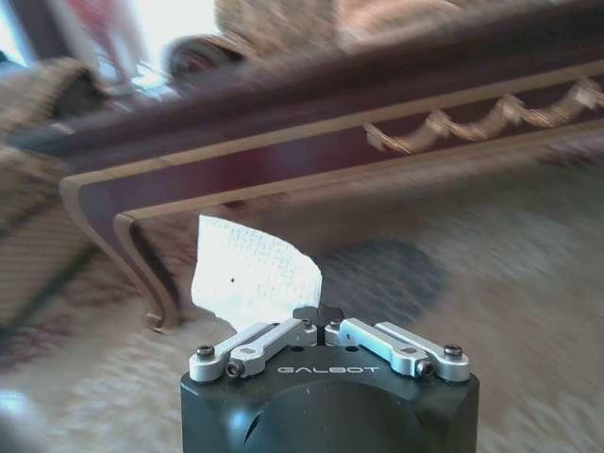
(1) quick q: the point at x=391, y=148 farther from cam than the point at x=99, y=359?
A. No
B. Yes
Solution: A
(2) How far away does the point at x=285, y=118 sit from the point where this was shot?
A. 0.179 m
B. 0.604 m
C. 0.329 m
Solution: B
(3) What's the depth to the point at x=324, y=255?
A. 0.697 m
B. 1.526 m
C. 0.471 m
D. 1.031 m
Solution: D
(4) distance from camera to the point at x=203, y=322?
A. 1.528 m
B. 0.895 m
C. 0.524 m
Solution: B
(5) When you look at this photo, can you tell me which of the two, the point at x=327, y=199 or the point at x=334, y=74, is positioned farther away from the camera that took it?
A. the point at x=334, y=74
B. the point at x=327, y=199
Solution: B
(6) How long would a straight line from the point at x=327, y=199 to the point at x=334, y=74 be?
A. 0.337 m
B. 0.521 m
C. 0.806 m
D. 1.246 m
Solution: C
